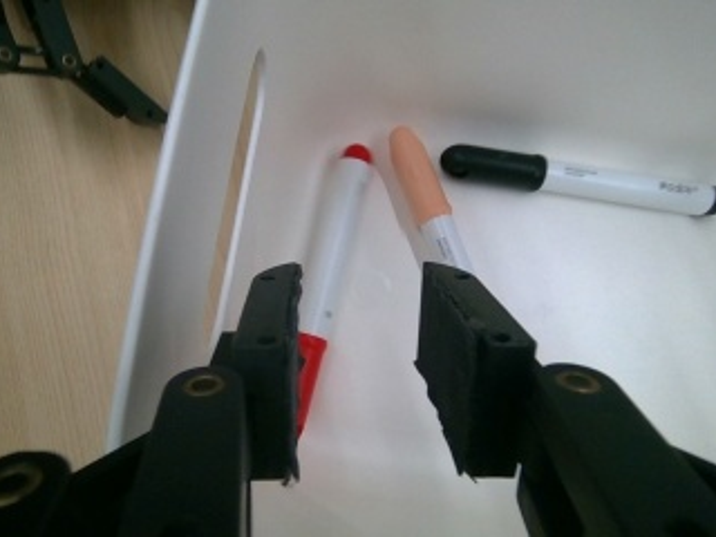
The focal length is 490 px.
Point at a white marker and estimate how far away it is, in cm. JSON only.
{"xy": [430, 206], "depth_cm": 22.2}
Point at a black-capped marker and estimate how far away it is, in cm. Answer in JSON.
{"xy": [529, 173], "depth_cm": 22.2}
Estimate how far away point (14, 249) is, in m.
0.222
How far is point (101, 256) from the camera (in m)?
0.223
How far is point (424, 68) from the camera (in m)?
0.199
